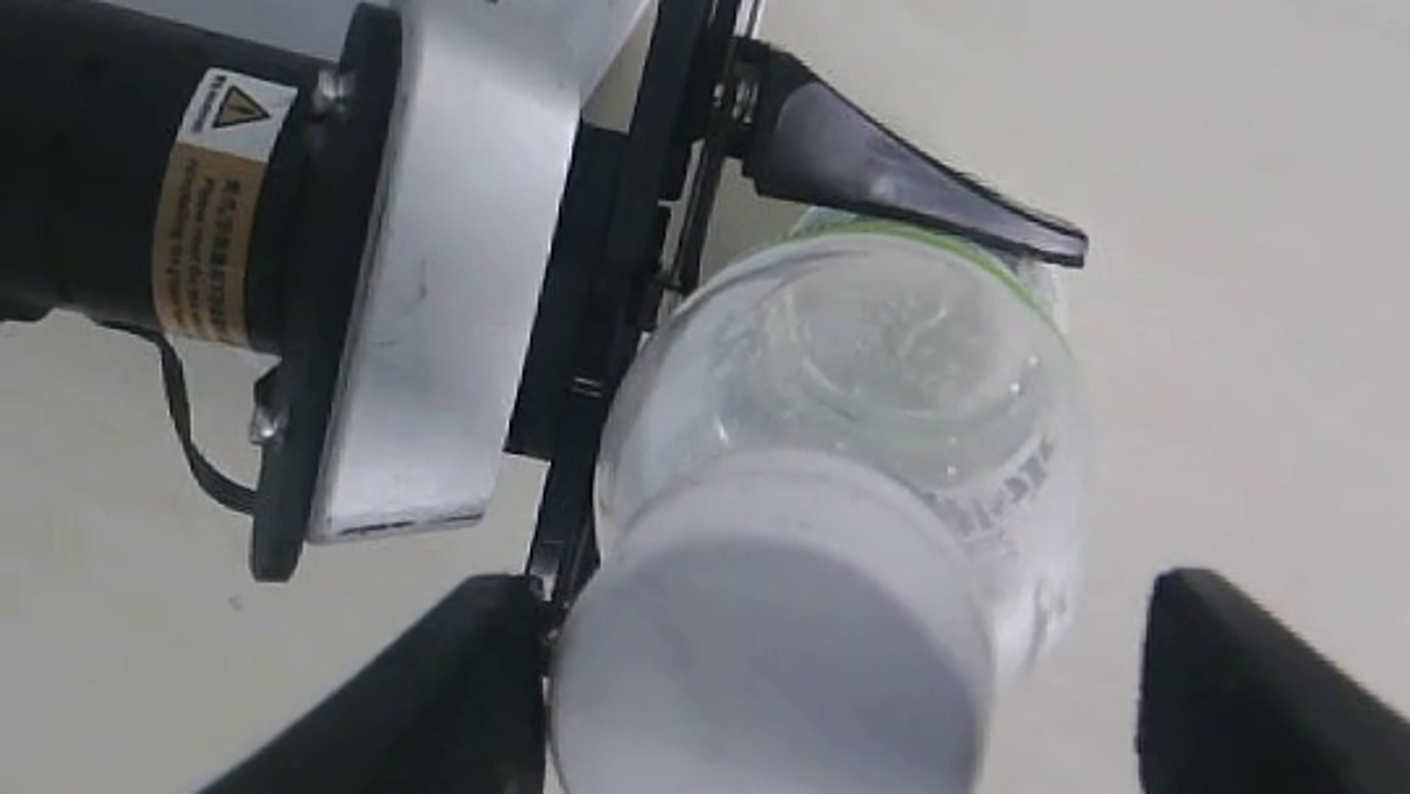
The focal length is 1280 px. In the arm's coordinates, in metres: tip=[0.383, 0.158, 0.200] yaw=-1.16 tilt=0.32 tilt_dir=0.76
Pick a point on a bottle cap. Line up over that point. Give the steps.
Bottle cap: at (774, 737)
Where the gripper would land: (848, 670)
Offset right in the picture ~ -0.006 m
Offset up in the picture ~ -0.003 m
Picture right, in the arm's axes = (cos(yaw), sin(yaw)) = (cos(-1.16), sin(-1.16)) = (0.399, -0.917)
Picture up, in the arm's axes = (-sin(yaw), cos(yaw)) = (0.917, 0.399)
Move = offset right * picture right + offset up * picture up = -0.006 * (0.399, -0.917) + (-0.003) * (0.917, 0.399) = (-0.005, 0.004) m
Goal = tip + move = (0.383, 0.158) + (-0.005, 0.004) = (0.378, 0.162) m
Length of the move = sqrt((-0.005)**2 + 0.004**2) = 0.006 m
Lined up already (within 0.02 m)? 0.006 < 0.02, so yes
